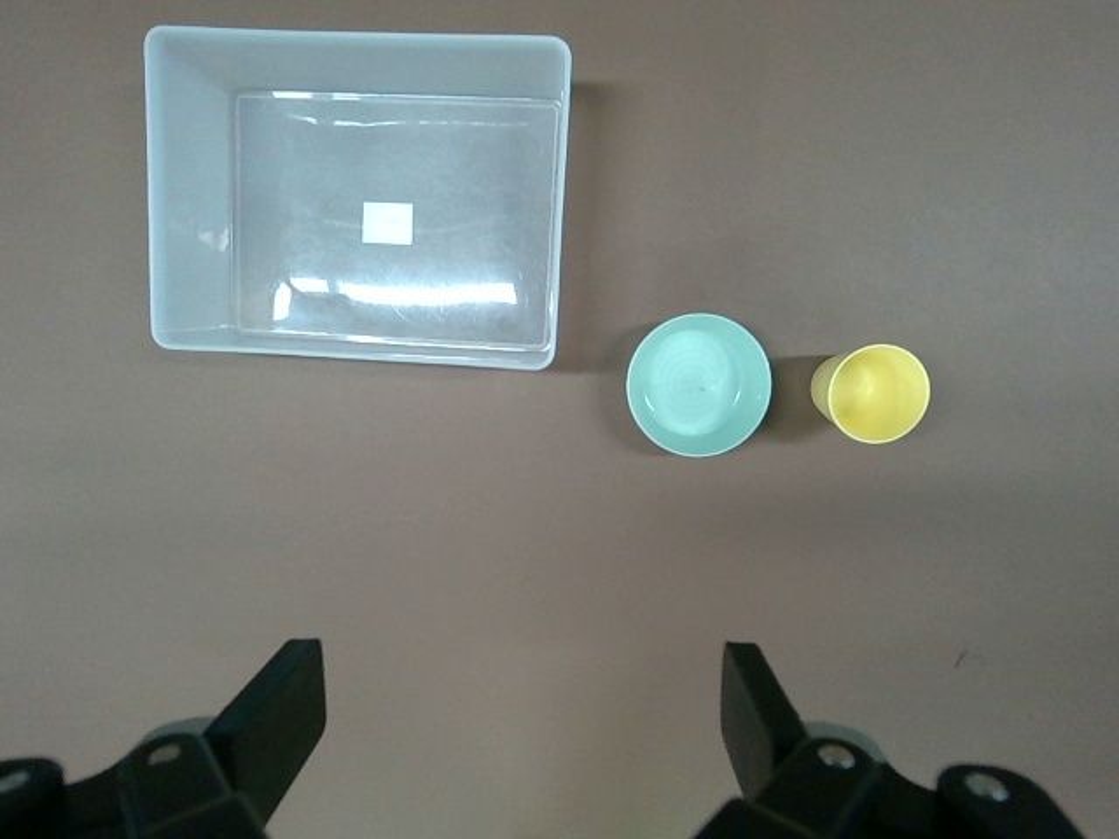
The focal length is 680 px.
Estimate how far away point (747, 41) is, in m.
0.568
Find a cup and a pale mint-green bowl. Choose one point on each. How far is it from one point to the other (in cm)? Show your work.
Cup: at (871, 388), depth ≈ 58.0 cm
Pale mint-green bowl: at (701, 380), depth ≈ 60.8 cm
Difference across the image ≈ 14.1 cm
Depth difference = 60.8 - 58.0 = 2.8 cm
Total distance = sqrt(difference across the image^2 + depth difference^2) = sqrt(14.1^2 + 2.8^2) = 14.4 cm
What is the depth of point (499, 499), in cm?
63.2
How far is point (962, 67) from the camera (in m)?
0.560
